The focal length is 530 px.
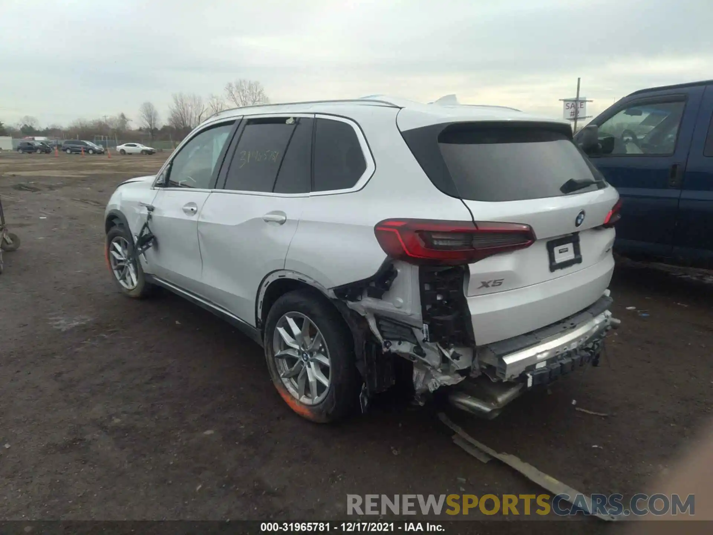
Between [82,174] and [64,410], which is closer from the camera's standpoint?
[64,410]

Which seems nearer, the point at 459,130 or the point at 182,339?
the point at 459,130

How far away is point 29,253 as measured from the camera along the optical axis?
25.4ft

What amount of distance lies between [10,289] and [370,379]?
5.15m

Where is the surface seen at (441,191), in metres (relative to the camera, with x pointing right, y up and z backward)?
(0.41, 0.37, -2.55)

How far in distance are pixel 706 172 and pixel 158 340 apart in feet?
17.2

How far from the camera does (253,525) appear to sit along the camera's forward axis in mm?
2508

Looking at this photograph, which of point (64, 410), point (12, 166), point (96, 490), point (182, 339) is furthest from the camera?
point (12, 166)

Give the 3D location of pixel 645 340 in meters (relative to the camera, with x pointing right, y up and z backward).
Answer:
(2.49, -0.63, -4.53)

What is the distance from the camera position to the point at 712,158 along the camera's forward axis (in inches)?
193

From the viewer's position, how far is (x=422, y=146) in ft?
8.79

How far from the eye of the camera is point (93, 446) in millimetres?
3086

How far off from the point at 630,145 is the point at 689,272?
6.96ft

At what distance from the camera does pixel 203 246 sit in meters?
4.00

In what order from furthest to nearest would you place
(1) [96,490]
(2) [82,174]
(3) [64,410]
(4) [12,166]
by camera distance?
(4) [12,166] → (2) [82,174] → (3) [64,410] → (1) [96,490]

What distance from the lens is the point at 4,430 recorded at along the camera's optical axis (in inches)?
127

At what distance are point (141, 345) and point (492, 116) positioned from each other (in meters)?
3.42

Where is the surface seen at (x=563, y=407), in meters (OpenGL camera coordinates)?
(1.38, -0.93, -3.49)

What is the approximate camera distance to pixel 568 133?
3369 mm

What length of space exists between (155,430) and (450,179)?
7.67 feet

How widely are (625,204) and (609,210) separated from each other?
8.76 ft

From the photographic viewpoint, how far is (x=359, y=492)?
8.87 ft

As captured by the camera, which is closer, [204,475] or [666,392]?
[204,475]
